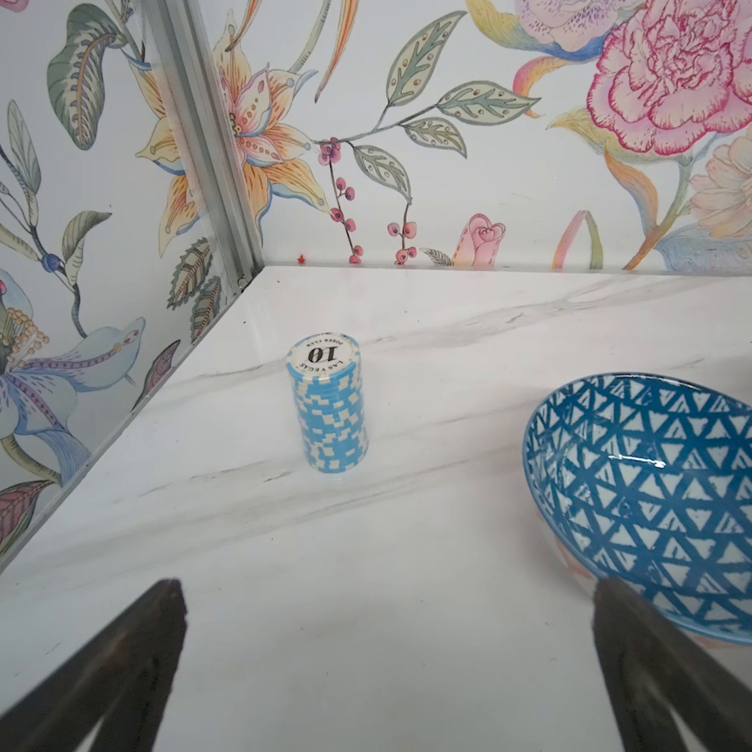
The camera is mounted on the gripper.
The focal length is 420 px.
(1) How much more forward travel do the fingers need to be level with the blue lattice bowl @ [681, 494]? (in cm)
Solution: 9.6
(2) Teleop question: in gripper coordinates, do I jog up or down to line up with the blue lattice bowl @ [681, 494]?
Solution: down
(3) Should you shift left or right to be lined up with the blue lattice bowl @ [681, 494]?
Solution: right
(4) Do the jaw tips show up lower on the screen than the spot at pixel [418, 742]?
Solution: no
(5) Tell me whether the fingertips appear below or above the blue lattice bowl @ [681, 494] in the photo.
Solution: below
